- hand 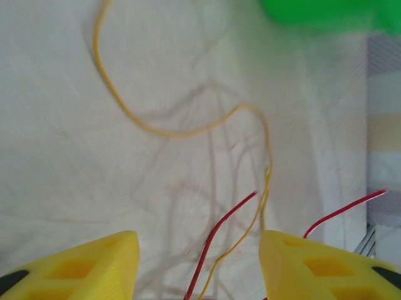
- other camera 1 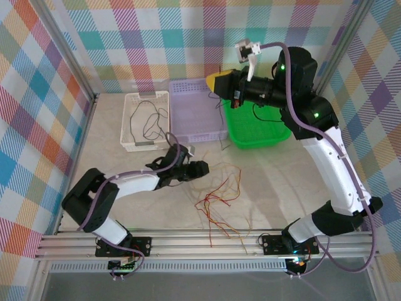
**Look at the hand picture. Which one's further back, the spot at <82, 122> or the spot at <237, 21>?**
My answer is the spot at <237, 21>.

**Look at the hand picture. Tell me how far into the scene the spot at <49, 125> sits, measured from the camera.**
11.0 centimetres or so.

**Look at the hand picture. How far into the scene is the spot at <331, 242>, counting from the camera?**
Roughly 37.0 centimetres from the viewpoint.

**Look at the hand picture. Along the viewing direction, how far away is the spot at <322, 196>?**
34.1 centimetres.

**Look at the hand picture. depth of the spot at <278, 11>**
Estimated at 21.4 centimetres.

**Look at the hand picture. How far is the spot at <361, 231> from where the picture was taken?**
The spot at <361, 231> sits about 49.1 centimetres away.

